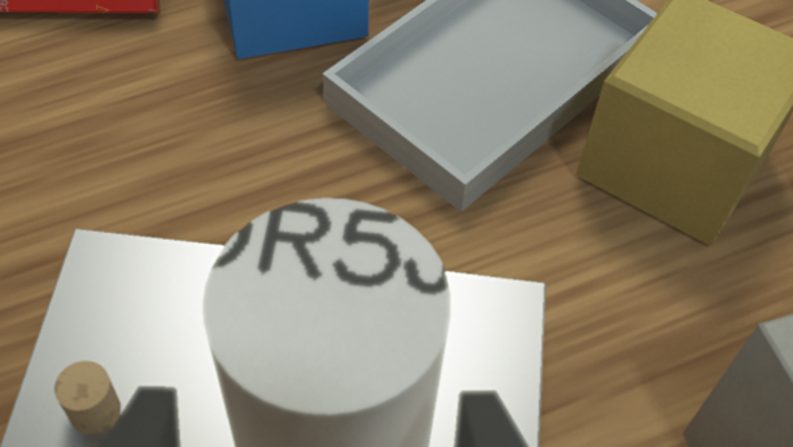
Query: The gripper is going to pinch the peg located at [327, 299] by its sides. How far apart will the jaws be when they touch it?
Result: 3 centimeters.
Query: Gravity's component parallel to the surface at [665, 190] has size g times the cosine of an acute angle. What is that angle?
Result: 0°.
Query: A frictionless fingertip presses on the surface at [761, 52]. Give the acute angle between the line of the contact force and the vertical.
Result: 0°.
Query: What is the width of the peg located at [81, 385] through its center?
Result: 1 centimeter.
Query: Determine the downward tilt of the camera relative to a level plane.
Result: 55°.
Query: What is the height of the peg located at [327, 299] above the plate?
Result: 6 centimeters.
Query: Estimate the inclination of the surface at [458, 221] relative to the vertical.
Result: 90°.
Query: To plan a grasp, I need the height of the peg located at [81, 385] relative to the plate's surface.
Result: 1 centimeter.
